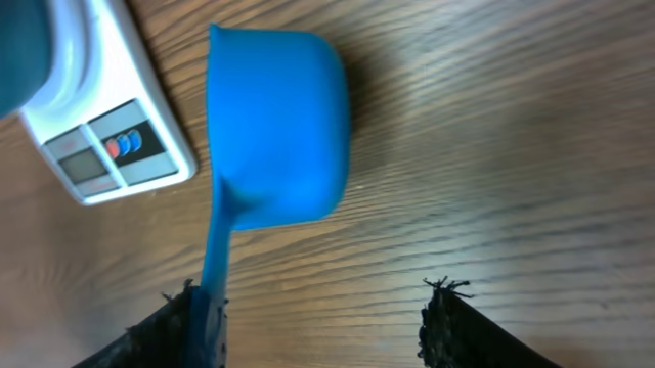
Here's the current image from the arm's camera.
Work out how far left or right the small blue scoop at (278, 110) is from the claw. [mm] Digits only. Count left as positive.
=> +16
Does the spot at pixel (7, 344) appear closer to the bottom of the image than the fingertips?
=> yes
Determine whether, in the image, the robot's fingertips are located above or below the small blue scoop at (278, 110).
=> below
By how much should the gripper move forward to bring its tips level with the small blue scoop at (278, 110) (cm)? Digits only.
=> 4.6
